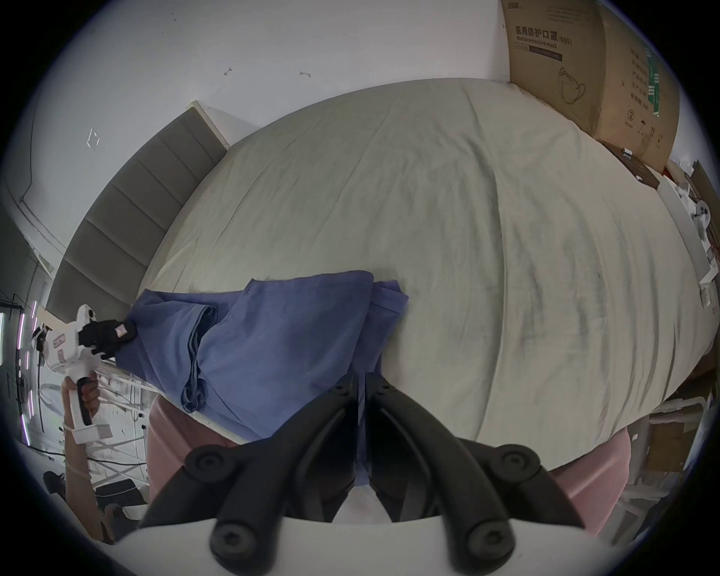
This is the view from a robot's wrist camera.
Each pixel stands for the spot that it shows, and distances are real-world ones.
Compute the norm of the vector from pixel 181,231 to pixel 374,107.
695 mm
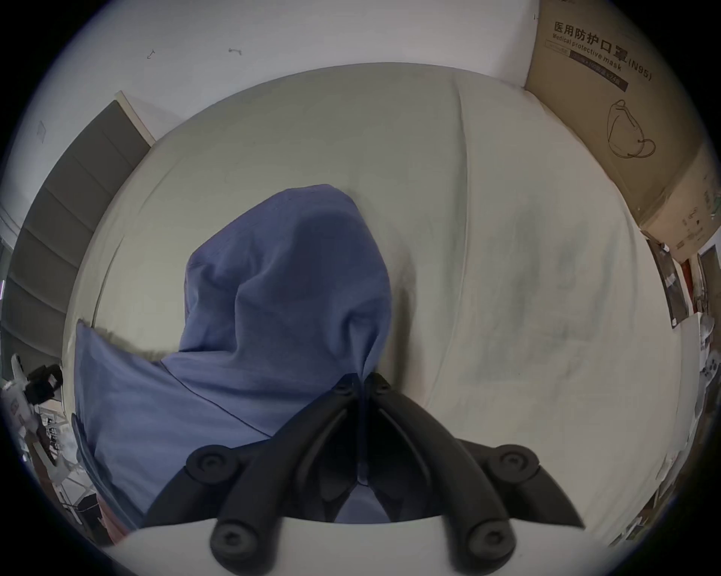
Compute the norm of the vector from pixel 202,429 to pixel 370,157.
264 mm
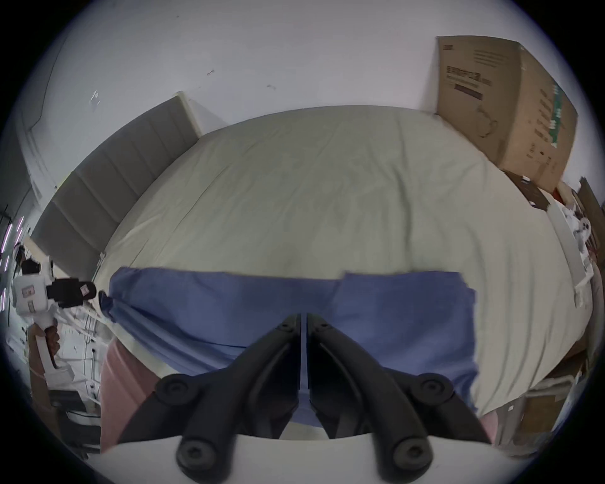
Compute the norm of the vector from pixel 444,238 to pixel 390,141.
352 mm
